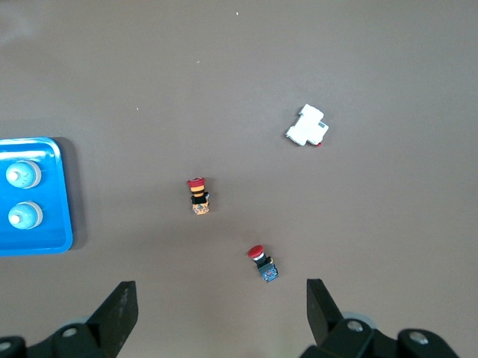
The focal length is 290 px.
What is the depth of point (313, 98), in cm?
61.9
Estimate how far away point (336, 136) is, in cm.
62.8
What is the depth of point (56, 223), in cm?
67.5
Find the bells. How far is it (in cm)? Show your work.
Position in the image: (22, 174)
Endpoints: (23, 160), (23, 188)
Span in pixels = 188 - 160 = 28 px
Real span ≈ 6.0 cm
Distance = focal length · real span / span in pixels = 290 · 6.0 / 28 = 62.1 cm
